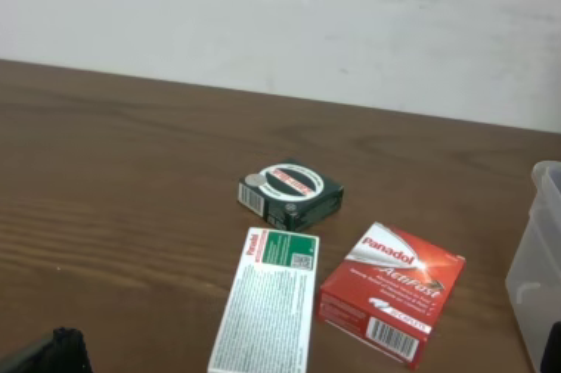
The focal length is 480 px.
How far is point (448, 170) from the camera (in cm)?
49.8
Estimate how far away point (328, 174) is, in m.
0.464
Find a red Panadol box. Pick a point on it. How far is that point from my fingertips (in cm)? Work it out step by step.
Where the fingertips would meet: at (300, 351), depth ≈ 9.5 cm
Red Panadol box: at (387, 288), depth ≈ 30.1 cm
Ahead = object depth - fingertip depth = 30.1 - 9.5 = 20.6 cm
Right of the fingertips ≈ 5.2 cm
Down from the fingertips ≈ 3.3 cm
Distance = sqrt(ahead^2 + right^2 + down^2) = sqrt(20.6^2 + 5.2^2 + 3.3^2) = 21.5 cm
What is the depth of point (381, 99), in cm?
60.1
